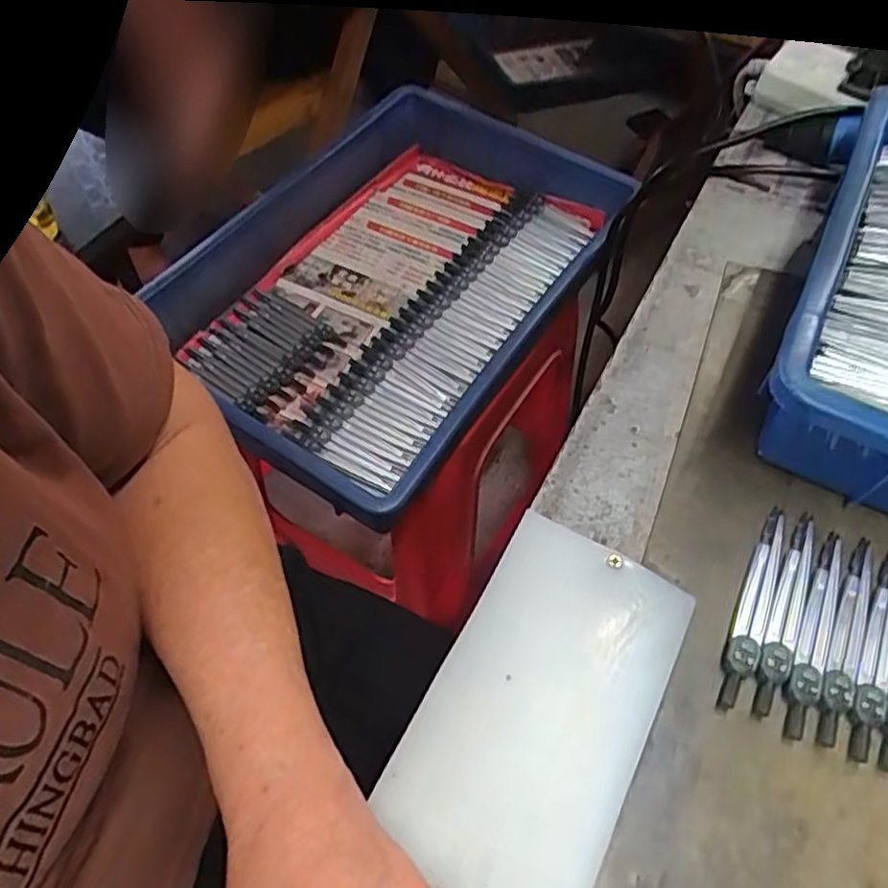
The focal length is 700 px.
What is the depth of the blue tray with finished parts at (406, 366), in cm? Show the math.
Opposite edges: (512, 126), (255, 454)
Real size ≈ 37.4 cm
Size in the image = sqrt((512 - 255)^2 + (454 - 126)^2) = 417 px
Distance = focal length * real size / size in the image = 700 * 37.4 / 417 = 62.8 cm
